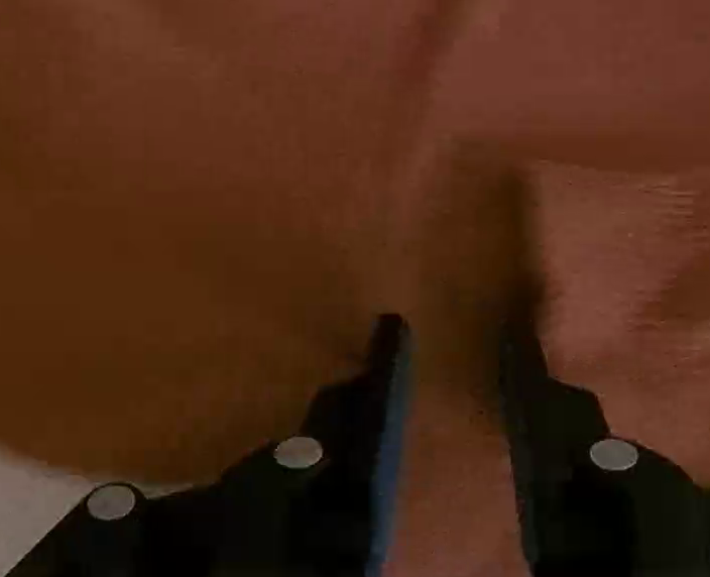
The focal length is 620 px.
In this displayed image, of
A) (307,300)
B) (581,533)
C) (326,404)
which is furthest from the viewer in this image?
(307,300)

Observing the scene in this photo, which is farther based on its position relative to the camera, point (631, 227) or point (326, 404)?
point (631, 227)

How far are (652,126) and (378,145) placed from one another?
0.267 ft

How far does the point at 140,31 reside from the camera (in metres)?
0.153

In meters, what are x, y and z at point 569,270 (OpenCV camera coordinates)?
(0.051, -0.003, 0.143)

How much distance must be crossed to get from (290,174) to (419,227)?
0.034m

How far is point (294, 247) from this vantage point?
5.68 inches

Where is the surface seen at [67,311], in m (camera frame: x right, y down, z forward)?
(-0.069, 0.008, 0.138)

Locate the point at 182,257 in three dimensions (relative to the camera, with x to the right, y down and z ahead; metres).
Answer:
(-0.041, -0.006, 0.142)

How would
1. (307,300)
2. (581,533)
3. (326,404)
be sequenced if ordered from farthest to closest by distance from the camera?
(307,300), (326,404), (581,533)

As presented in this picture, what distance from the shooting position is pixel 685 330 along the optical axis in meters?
0.143

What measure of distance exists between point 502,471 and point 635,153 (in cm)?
9.4

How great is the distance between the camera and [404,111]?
0.504ft

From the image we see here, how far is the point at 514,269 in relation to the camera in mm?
146

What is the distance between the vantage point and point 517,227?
0.486 ft

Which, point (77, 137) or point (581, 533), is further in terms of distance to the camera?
point (77, 137)

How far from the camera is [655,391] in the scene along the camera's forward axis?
14.0cm

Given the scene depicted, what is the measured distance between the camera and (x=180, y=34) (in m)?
0.153

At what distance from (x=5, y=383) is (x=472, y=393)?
0.113 meters

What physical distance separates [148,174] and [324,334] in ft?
0.189

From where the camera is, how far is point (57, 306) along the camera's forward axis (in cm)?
13.9

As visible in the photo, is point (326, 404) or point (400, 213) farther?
point (400, 213)

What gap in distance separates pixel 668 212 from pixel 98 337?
0.485ft
